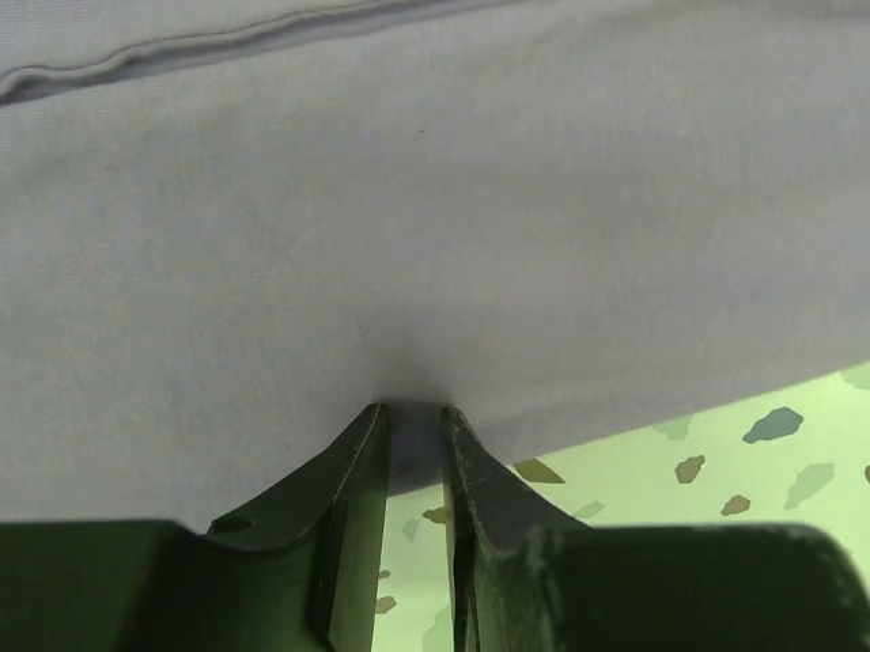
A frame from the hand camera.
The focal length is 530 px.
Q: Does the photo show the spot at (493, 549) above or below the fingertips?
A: below
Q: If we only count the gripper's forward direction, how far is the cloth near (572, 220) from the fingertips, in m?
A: 0.035
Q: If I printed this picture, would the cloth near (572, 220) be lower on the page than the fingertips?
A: no
